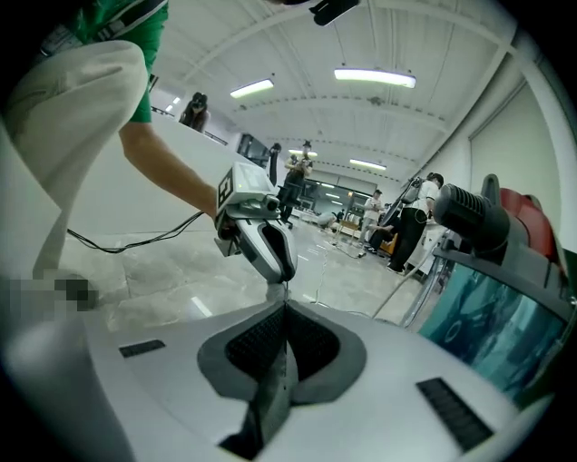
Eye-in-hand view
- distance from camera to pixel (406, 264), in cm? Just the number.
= 169.8
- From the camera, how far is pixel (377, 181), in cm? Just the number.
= 458.9
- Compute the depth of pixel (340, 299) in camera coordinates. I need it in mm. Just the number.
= 551
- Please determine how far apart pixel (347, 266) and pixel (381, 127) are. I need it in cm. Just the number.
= 350.6
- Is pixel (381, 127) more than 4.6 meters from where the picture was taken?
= No
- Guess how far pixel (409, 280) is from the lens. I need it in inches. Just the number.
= 49.7
